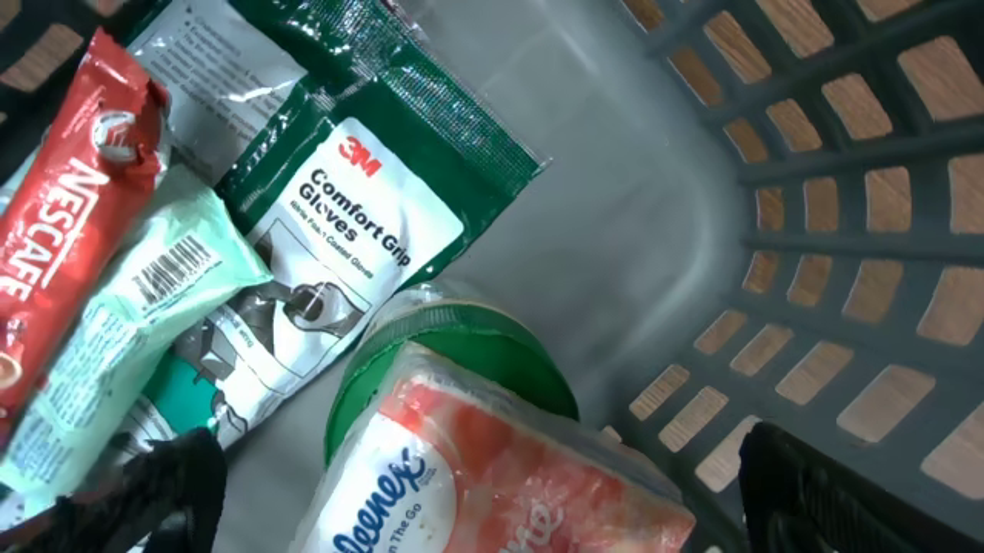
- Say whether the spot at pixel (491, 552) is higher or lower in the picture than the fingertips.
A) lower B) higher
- A)
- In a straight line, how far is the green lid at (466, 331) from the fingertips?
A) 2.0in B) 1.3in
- B)
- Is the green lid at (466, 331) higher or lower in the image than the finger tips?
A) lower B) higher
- B)
